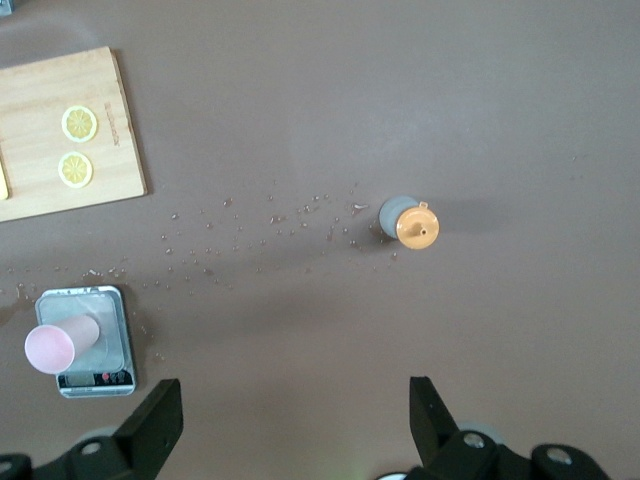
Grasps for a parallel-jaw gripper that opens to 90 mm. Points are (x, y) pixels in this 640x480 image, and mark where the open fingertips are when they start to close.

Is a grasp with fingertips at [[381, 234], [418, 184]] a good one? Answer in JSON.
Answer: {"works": false, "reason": "slips"}

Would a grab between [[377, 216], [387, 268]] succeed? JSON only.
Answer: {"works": false, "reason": "misses"}

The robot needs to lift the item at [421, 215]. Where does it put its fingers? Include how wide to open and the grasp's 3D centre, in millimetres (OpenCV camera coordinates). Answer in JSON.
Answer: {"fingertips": [[398, 250], [434, 200]], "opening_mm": 76, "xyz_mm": [118, -20, 486]}

